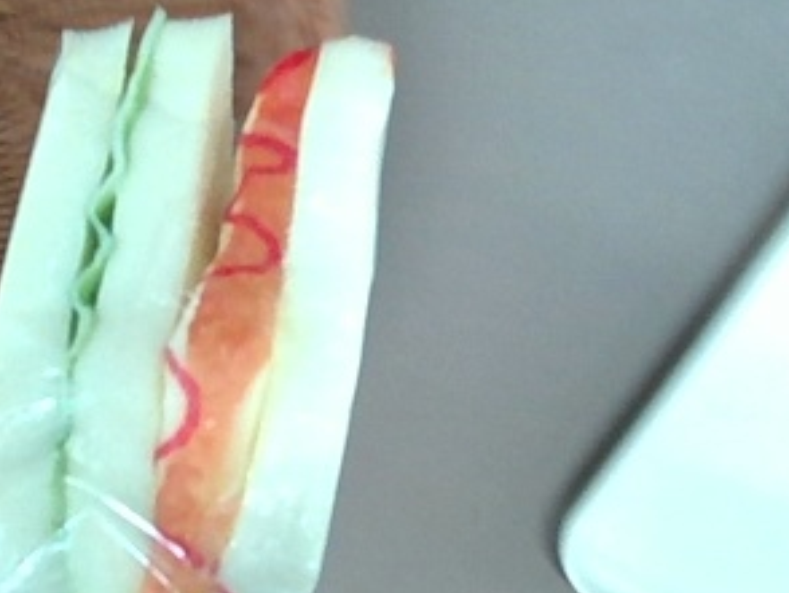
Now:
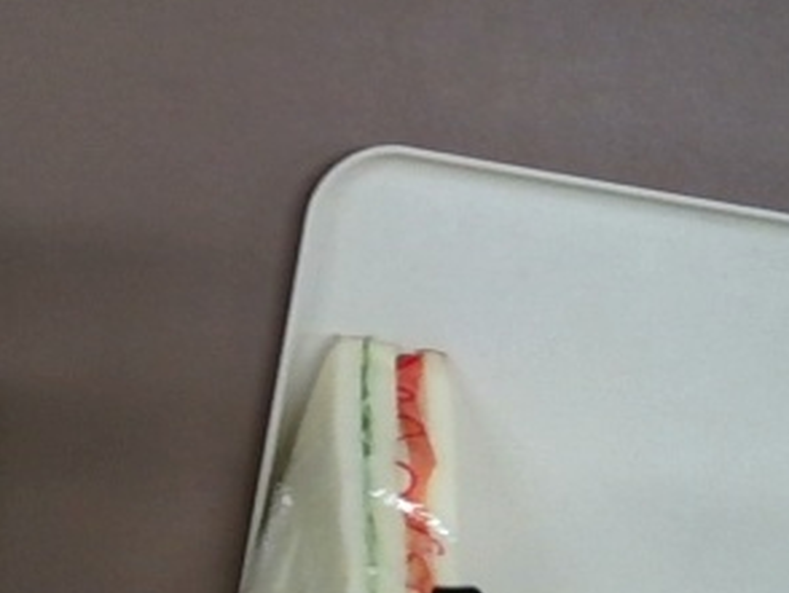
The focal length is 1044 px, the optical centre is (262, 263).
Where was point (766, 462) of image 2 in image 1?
out of view
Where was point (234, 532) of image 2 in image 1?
[640, 381]
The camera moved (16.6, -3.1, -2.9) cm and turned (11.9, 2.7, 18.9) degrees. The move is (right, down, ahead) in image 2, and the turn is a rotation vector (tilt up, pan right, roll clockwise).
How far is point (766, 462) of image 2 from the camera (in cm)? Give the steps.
Same point in image 1: out of view, so can't triangulate
Estimated depth ≈ 43.3 cm
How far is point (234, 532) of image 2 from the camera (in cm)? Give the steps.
Same point in image 1: (640, 381)
Lens distortion: small
Without the rotation = (640, 381) rotated by (-11.9, -2.7, -18.9) degrees = (651, 475)
Disparity in x = 651 - 234 = 417 px
Pixels from centre = 651 - 262 = 389 px
Depth = (focal length * move right - pixels from centre * move ahead) / disparity = (1044 * 16.6 - 389 * (-2.9)) / 417 = (17330.4 - (-1128.1)) / 417 = 18458.5 / 417 = 44.3 cm
